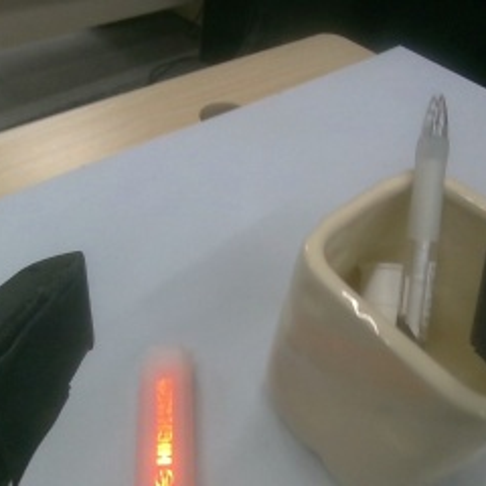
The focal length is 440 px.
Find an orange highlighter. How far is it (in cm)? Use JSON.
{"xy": [165, 395], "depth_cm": 19.9}
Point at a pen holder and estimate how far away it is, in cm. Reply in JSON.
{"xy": [395, 406], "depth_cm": 12.9}
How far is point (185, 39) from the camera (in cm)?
191.8
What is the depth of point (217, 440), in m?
0.202
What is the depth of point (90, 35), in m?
1.845
